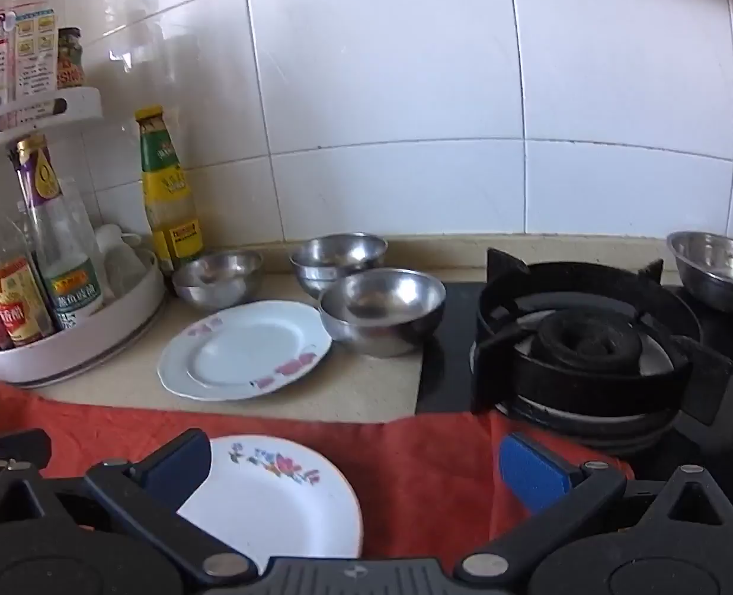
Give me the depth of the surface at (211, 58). 19.9 inches
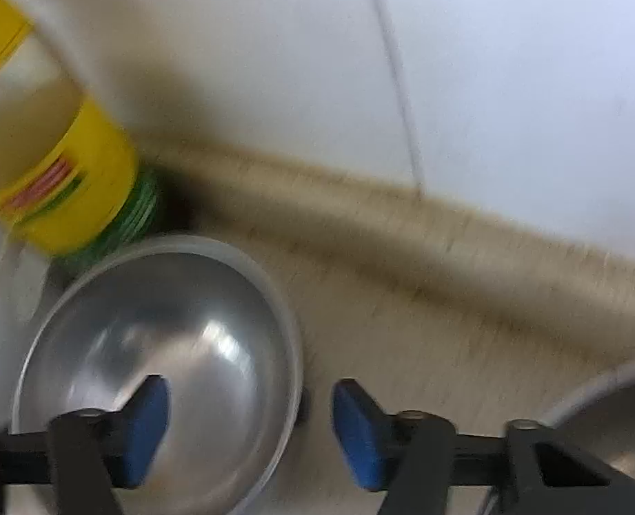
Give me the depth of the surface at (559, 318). 6.6 inches
